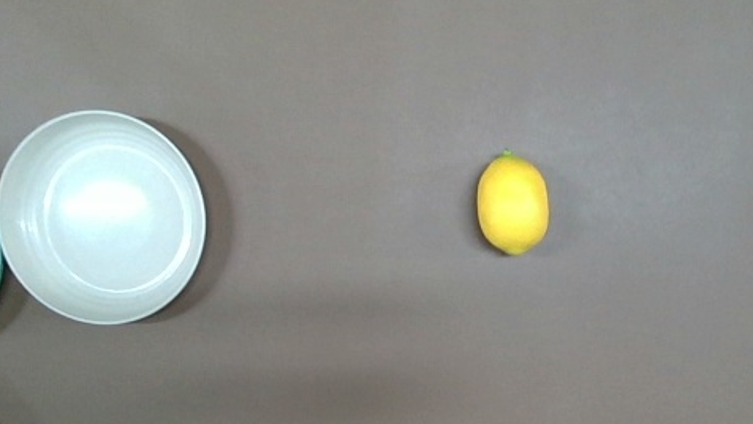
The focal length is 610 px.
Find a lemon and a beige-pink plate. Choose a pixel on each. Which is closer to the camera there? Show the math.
Lemon: pixel (511, 201), depth ~ 51.4 cm
Beige-pink plate: pixel (103, 219), depth ~ 57.4 cm
Depths: 51.4 < 57.4
Answer: lemon
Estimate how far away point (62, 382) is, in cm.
60.2
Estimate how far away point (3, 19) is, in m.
0.565
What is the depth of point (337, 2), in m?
0.553
